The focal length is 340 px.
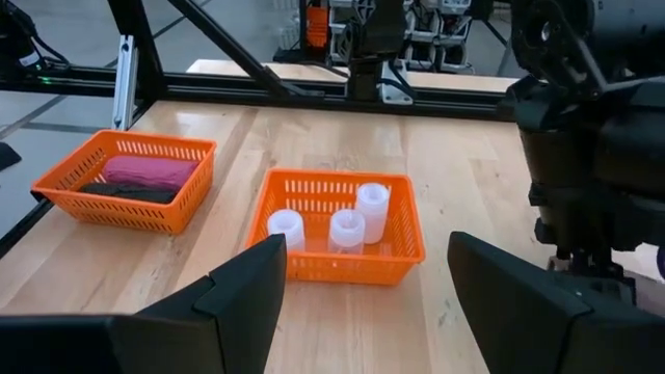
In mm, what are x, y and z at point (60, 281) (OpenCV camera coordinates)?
(-256, 85, 314)

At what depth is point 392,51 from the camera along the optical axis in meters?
0.499

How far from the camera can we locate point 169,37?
2.872 meters

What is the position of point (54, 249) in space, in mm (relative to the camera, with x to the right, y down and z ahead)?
(-283, 60, 339)

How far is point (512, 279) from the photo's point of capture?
73 millimetres

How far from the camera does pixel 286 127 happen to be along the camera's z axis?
52.3cm

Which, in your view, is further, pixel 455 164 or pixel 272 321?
pixel 455 164

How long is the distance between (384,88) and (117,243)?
44.2 centimetres

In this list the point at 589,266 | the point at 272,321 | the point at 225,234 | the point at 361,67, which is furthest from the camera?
the point at 361,67

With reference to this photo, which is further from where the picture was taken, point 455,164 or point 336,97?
point 336,97

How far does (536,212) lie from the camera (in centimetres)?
39.9

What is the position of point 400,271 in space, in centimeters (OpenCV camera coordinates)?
(5.9, 7.1, 29.7)

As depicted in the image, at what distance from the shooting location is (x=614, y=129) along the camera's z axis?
0.591 ft

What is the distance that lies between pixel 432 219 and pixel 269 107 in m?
0.335

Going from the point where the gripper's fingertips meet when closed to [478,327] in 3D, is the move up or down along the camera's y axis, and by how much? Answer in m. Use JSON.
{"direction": "down", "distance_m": 0.017}

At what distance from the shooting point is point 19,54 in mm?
550

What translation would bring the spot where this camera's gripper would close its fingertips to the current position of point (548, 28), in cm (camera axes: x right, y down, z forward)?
(11.5, -11.4, 8.6)

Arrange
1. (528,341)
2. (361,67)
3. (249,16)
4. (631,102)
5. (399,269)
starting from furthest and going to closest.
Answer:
1. (249,16)
2. (361,67)
3. (399,269)
4. (631,102)
5. (528,341)

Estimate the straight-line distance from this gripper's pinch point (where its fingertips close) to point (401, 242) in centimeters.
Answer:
23.1

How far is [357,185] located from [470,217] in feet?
0.462

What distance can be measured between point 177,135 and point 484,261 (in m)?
0.505

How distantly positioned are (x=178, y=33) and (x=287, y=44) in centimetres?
108.8

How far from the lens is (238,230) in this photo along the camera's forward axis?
1.204 feet

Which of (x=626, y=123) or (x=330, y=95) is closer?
(x=626, y=123)

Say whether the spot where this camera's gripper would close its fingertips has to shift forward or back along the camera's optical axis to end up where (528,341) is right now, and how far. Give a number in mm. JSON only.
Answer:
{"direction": "back", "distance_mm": 41}

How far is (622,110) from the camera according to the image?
0.591 feet

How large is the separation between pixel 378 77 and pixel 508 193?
0.266 metres
